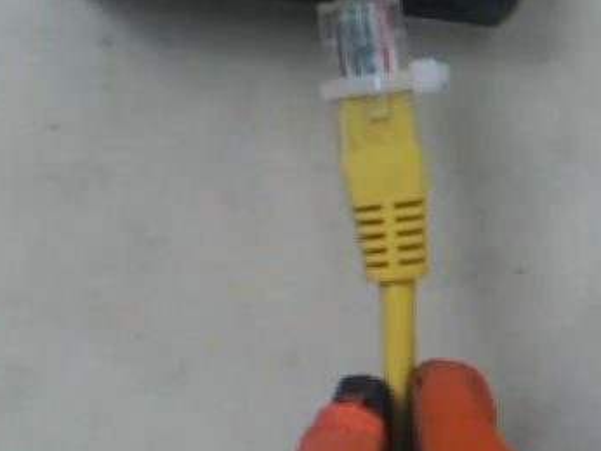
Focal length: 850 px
the point at [389, 379] distance to camera	0.114 m
the point at [289, 6] distance to camera	0.159 m
the point at [205, 304] camera range	0.165 m
